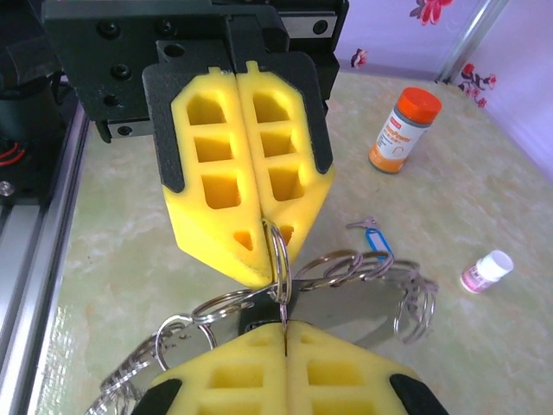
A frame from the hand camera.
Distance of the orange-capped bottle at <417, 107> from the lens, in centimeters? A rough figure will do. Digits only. 40
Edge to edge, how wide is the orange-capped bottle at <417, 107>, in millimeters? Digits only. 47
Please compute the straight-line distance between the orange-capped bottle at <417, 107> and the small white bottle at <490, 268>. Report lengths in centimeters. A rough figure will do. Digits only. 20
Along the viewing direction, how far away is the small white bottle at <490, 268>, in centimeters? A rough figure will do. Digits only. 35
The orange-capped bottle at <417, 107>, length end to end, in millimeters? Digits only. 114
